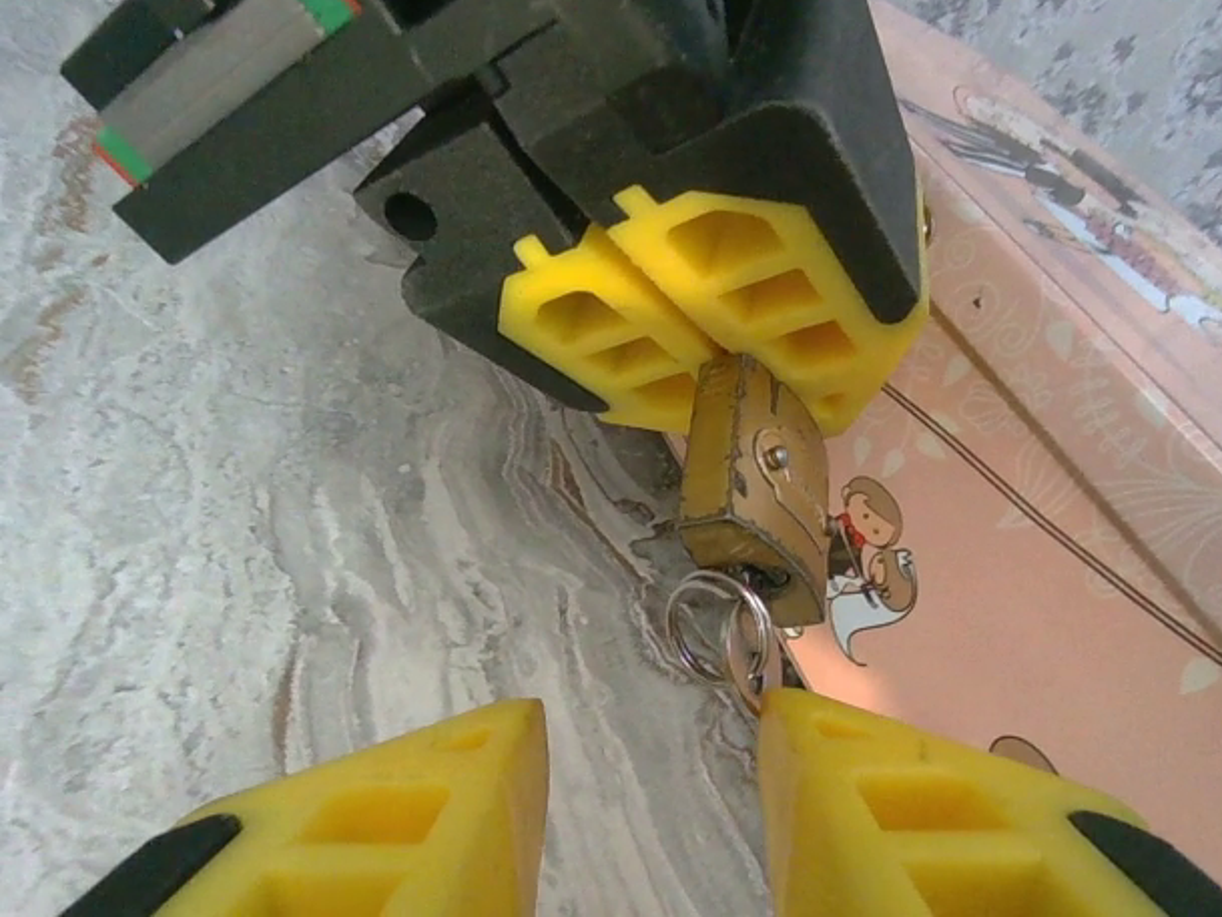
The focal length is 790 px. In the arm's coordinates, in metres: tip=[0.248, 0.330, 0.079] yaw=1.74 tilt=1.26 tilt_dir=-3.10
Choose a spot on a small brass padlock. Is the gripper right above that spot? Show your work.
Small brass padlock: pixel (753, 480)
Where the gripper would land: (524, 882)
Error right in the image ≈ 0.005 m
Error up in the image ≈ 0.022 m
Image right, in the arm's axes = (cos(yaw), sin(yaw)) = (cos(1.74), sin(1.74)) = (-0.168, 0.986)
Image up, in the arm's axes = (-sin(yaw), cos(yaw)) = (-0.986, -0.168)
Move = error right × image right + error up × image up = 0.005 × (-0.168, 0.986) + 0.022 × (-0.986, -0.168) = (-0.023, 0.001) m
New position = tip + move = (0.248, 0.330) + (-0.023, 0.001) = (0.225, 0.331) m
Length of the move = √((-0.023)² + 0.001²) = 0.023 m
Lined up (within 0.02 m)? 0.023 ≥ 0.02, so no
